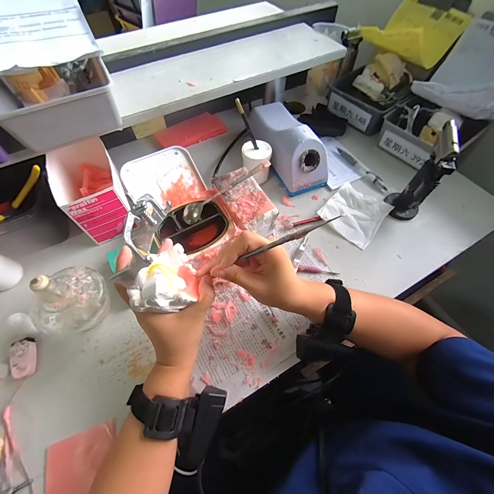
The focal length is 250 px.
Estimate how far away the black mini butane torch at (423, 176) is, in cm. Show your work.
Edge pixels: (459, 132), (391, 217)
Real span across the line of sight ~ 17.8 cm
Apparent span = sqrt((459 - 391)**2 + (217 - 132)**2) = 109 px
Distance from the camera = focal length * real span / apparent span = 250 * 17.8 / 109 = 40.8 cm
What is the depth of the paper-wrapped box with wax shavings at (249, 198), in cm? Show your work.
Edge pixels: (230, 172), (267, 237)
Real span across the line of sight ~ 12.8 cm
Apparent span = sqrt((267 - 230)**2 + (237 - 172)**2) = 75 px
Distance from the camera = focal length * real span / apparent span = 250 * 12.8 / 75 = 42.7 cm
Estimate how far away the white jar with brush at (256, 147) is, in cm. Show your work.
Edge pixels: (237, 97), (260, 184)
Real span across the line of sight ~ 15.8 cm
Apparent span = sqrt((260 - 237)**2 + (184 - 97)**2) = 90 px
Distance from the camera = focal length * real span / apparent span = 250 * 15.8 / 90 = 43.9 cm
